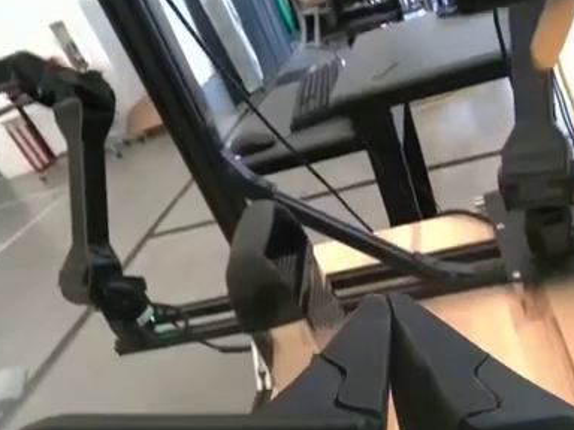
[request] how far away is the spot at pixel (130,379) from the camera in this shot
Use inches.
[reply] roughly 82.1 inches
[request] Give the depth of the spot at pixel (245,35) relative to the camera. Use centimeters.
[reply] roughly 515.3 centimeters
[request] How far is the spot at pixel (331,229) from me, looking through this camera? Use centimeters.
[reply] roughly 57.6 centimeters
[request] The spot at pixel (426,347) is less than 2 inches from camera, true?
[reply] no
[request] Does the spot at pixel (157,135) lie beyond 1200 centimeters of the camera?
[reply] no
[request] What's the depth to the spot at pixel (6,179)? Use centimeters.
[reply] roughly 565.0 centimeters
